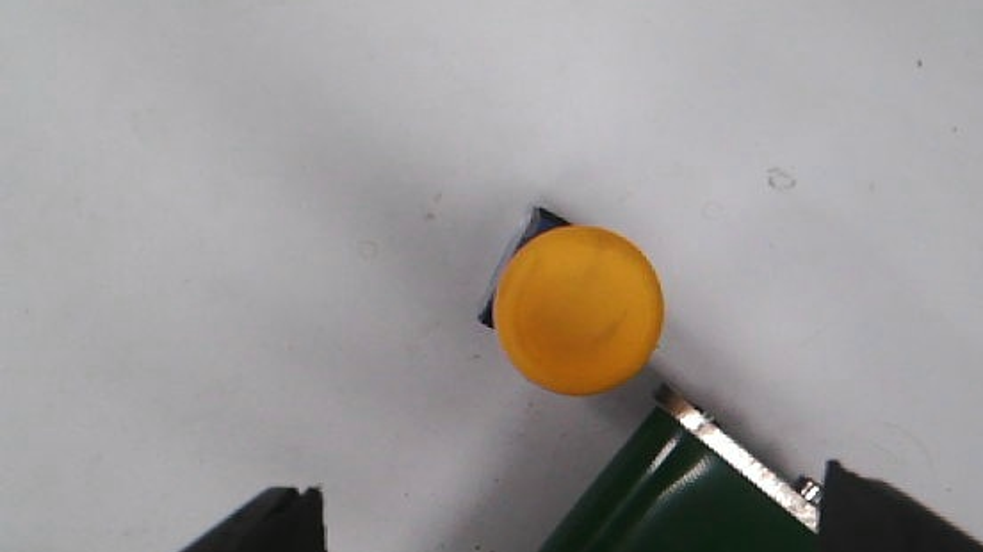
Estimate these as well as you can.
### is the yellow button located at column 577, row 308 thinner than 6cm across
yes

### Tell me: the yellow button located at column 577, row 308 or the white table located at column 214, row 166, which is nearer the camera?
yellow button

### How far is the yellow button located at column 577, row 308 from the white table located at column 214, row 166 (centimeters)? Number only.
12.3

